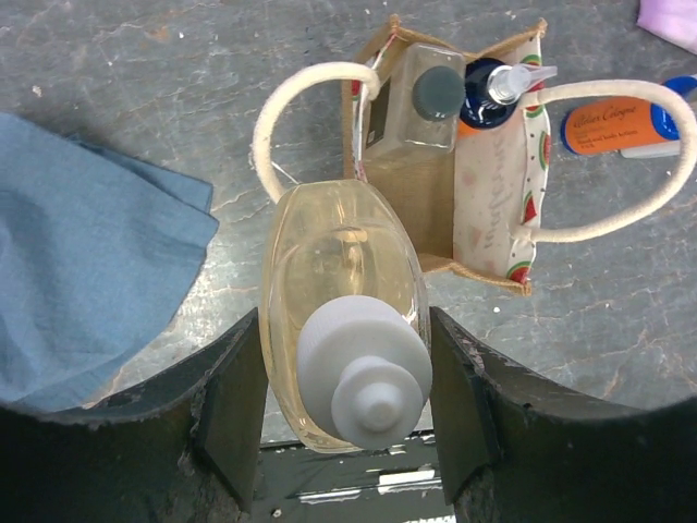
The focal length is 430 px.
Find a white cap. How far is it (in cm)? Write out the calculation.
Location: (364, 362)
Edges: (299, 344), (427, 397)
Size in the image = √((427 - 299)² + (397 - 344)²) = 139 px
Actual size ≈ 3.4 cm
Distance = focal length × actual size / size in the image = 430 × 3.4 / 139 = 10.5 cm
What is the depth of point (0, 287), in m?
0.343
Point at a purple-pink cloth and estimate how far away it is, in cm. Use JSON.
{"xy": [669, 19], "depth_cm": 49.6}
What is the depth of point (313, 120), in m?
0.449
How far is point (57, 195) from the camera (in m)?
0.368
